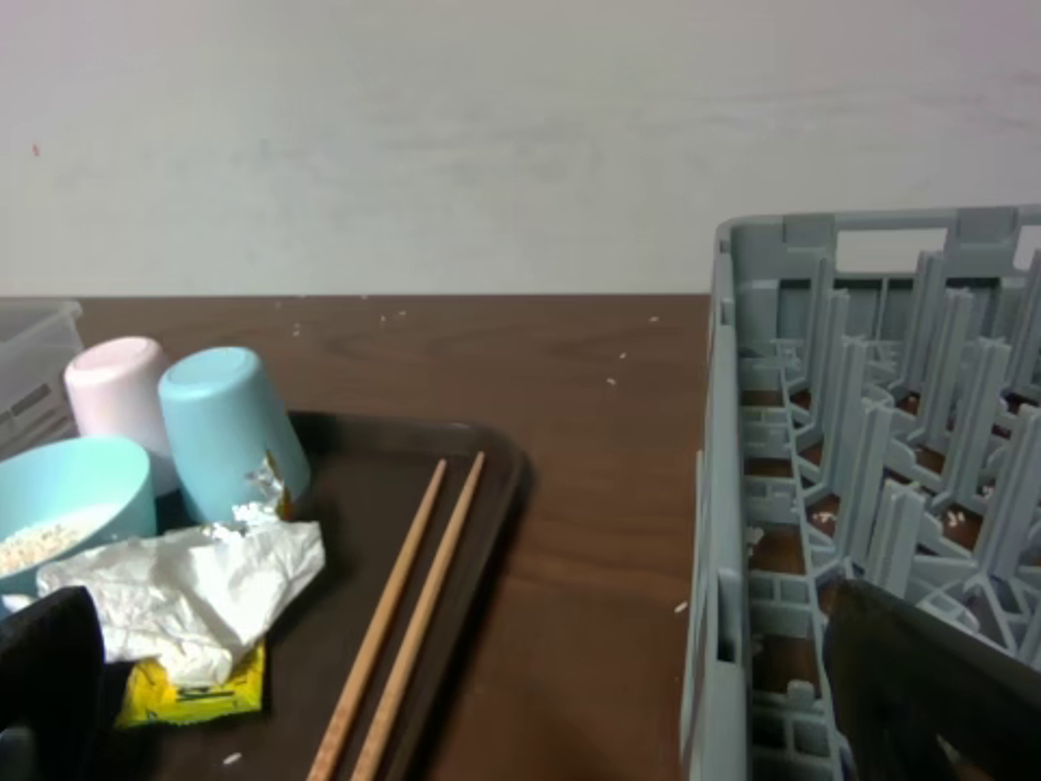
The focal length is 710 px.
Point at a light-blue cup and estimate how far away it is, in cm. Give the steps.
Pixel: (222, 404)
Edge pixels: (172, 451), (284, 410)
Apparent size = √((284 - 172)² + (451 - 410)²) = 119 px
True size ≈ 6.5 cm
Distance = focal length · true size / apparent size = 710 · 6.5 / 119 = 38.8 cm
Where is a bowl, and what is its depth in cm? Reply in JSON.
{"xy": [81, 478], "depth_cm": 41.2}
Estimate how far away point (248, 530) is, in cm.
33.2
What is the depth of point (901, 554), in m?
0.242
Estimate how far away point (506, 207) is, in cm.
59.8
